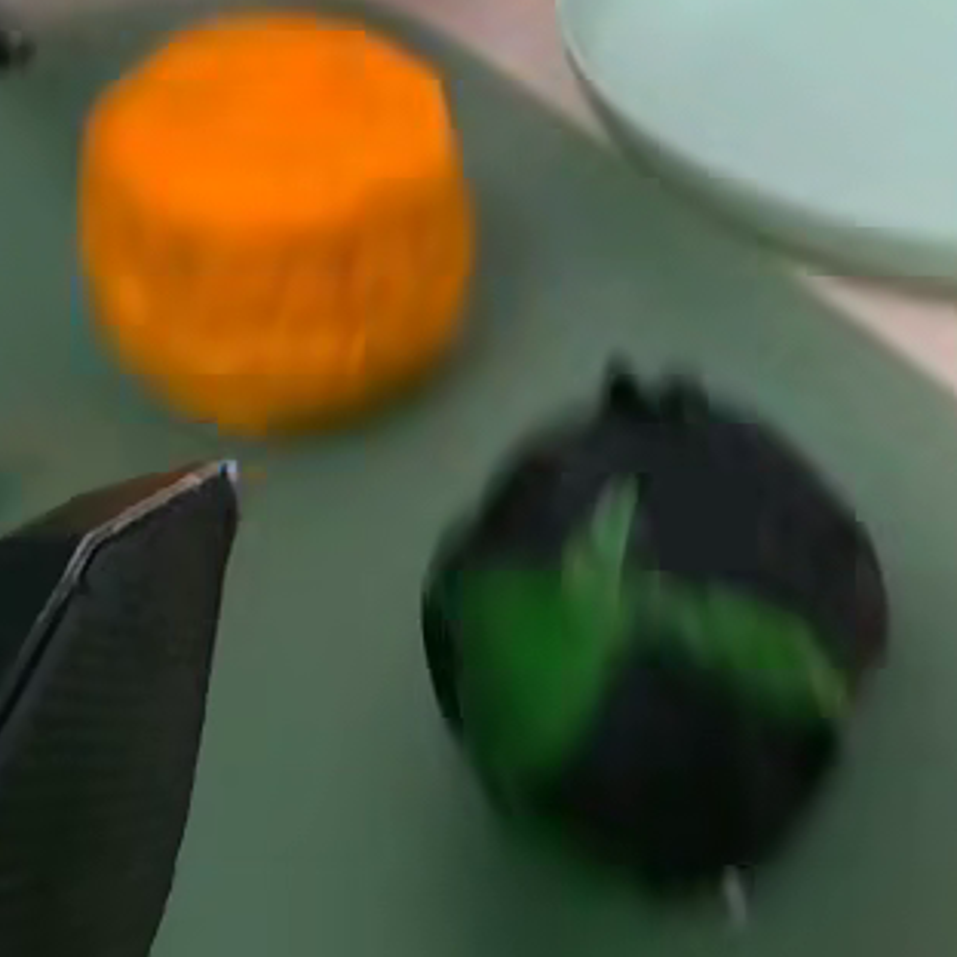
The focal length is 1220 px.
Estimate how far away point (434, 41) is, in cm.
32.7
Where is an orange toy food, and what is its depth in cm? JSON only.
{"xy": [277, 210], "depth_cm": 18.7}
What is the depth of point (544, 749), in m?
0.138
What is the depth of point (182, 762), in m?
0.084
